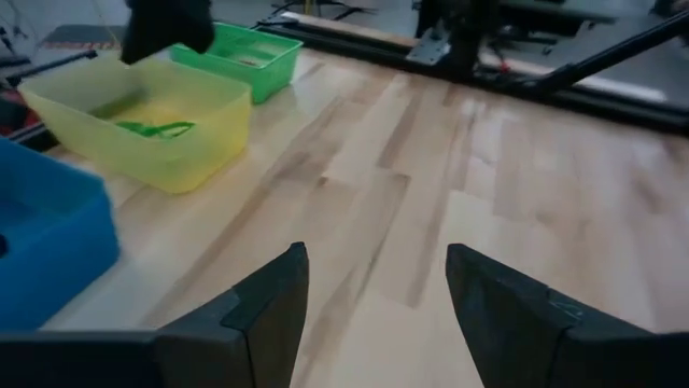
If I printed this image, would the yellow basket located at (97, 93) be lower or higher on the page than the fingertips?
In the image, the yellow basket located at (97, 93) appears higher than the fingertips.
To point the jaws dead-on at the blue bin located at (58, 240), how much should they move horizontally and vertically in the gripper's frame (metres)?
Go 0.188 m to the left and 0.042 m down.
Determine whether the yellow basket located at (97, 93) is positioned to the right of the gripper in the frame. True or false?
false
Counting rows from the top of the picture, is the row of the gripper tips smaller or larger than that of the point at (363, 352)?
The row number is smaller for the gripper tips.
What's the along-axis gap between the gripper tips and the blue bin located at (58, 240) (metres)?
Around 0.093 m forward.
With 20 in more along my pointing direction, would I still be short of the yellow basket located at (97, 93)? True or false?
false
